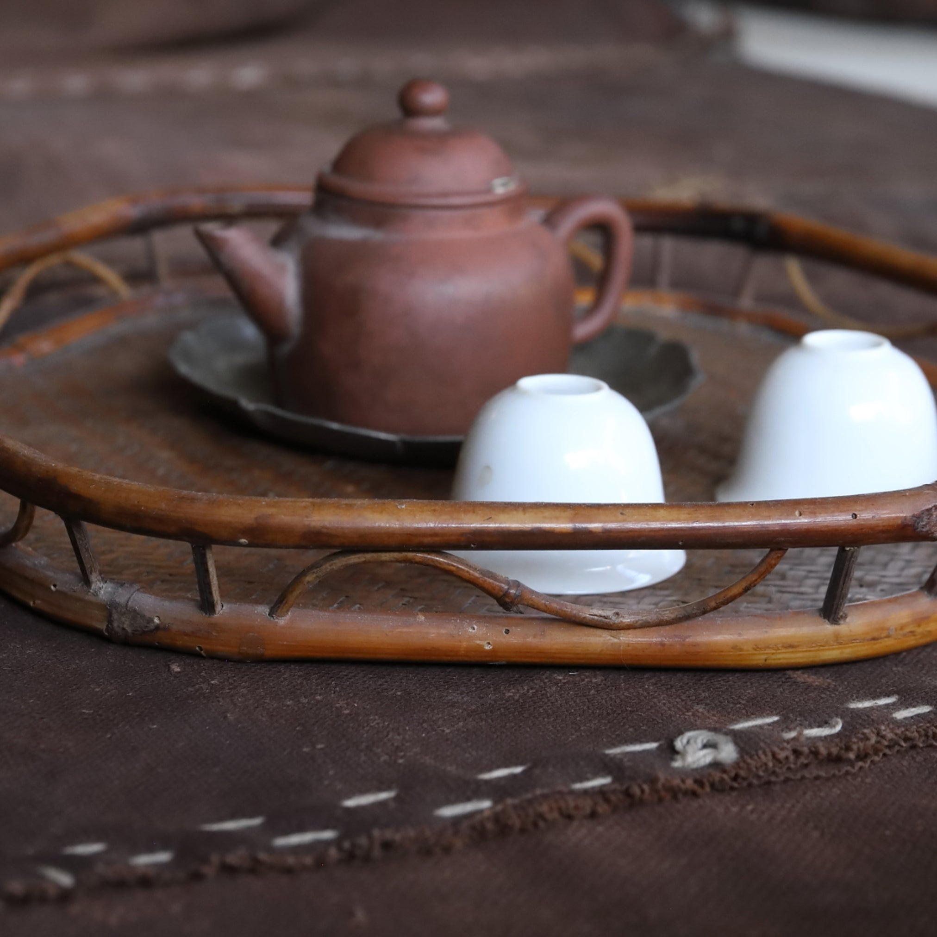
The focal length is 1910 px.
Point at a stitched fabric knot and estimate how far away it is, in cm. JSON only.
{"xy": [704, 749], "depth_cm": 41.0}
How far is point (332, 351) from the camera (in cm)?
51.2
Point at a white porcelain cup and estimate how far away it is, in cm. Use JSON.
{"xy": [565, 470], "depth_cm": 45.1}
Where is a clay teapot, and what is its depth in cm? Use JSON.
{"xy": [418, 278], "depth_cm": 50.3}
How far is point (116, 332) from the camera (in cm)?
63.6
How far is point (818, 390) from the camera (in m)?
0.481
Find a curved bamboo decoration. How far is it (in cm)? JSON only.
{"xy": [528, 595], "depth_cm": 41.7}
